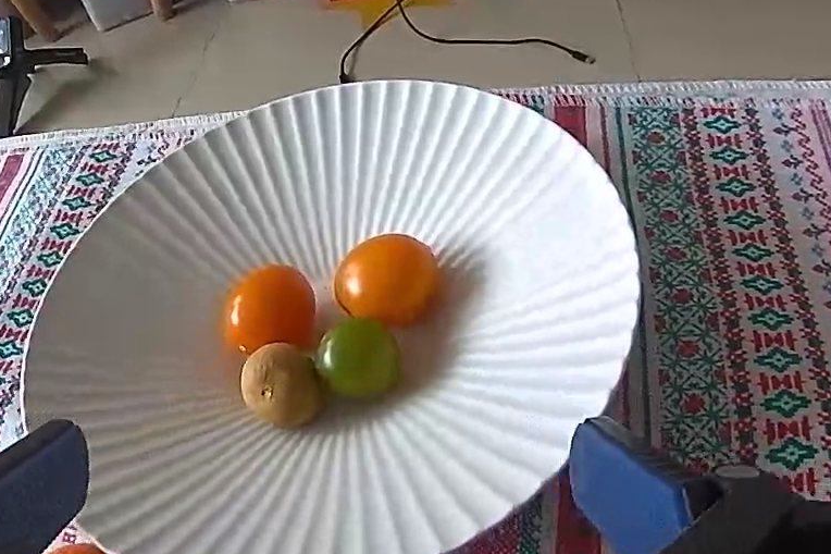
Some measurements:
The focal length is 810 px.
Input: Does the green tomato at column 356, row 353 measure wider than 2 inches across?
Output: No.
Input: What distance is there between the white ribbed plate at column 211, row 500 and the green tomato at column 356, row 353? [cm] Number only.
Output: 6.5
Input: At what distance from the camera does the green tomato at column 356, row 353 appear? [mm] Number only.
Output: 256
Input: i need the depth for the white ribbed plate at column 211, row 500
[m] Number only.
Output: 0.236
